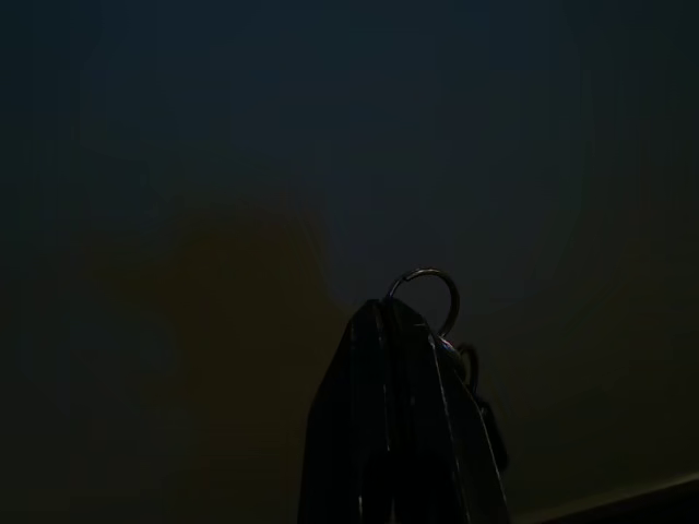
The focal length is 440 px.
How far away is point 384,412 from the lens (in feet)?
0.245

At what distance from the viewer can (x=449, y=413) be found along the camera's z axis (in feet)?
0.228

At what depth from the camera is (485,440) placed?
0.070 meters
